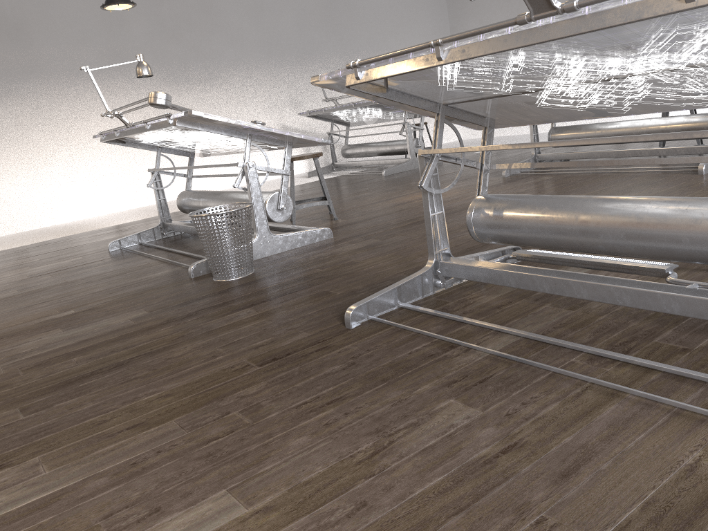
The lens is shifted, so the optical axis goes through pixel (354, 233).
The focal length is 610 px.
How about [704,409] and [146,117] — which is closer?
[704,409]

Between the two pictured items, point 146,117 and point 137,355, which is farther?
point 146,117

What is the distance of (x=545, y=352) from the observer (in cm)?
176

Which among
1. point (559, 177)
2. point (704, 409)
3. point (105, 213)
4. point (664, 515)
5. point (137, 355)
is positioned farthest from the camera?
point (105, 213)

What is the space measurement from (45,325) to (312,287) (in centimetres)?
130

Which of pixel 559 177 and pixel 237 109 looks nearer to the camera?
pixel 559 177

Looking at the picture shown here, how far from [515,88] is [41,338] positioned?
88.9 inches

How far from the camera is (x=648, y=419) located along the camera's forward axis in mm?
1353

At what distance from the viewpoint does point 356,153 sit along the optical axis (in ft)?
28.3

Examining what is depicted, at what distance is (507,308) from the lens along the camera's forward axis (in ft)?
7.14

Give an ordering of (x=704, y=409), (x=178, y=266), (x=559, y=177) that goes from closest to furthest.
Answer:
(x=704, y=409)
(x=178, y=266)
(x=559, y=177)

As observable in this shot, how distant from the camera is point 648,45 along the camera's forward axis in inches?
58.7

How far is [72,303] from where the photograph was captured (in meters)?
3.27

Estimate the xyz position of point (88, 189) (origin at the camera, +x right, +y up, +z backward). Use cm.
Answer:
(-340, 57, -783)

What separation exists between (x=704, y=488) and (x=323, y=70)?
928cm

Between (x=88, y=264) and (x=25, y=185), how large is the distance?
3709mm

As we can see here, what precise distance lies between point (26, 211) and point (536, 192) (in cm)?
607

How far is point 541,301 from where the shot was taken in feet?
7.22

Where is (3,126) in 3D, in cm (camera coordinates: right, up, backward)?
(-414, 127, -723)

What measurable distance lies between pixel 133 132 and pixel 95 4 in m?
4.73

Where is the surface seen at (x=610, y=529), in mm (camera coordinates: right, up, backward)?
(436, -502, -1039)

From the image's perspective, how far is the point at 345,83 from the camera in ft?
7.19

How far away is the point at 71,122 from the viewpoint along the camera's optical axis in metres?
7.67
